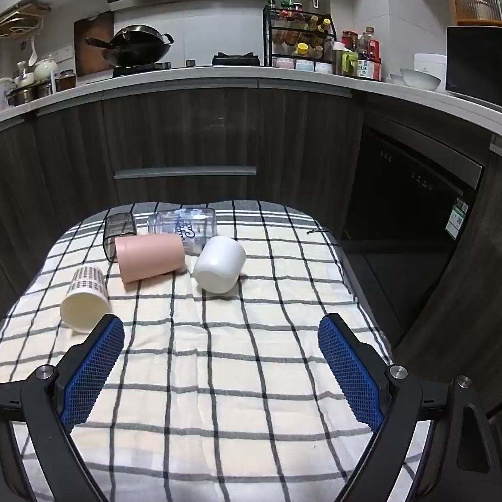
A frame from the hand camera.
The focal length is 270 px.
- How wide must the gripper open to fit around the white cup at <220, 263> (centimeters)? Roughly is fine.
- 6 centimeters
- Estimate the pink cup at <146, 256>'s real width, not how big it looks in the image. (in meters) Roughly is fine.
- 0.06 meters
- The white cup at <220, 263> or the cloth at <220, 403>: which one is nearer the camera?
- The cloth
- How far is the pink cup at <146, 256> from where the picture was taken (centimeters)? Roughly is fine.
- 39 centimeters
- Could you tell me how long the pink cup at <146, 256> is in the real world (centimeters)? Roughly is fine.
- 10 centimeters
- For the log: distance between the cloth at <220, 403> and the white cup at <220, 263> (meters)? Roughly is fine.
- 0.18 meters
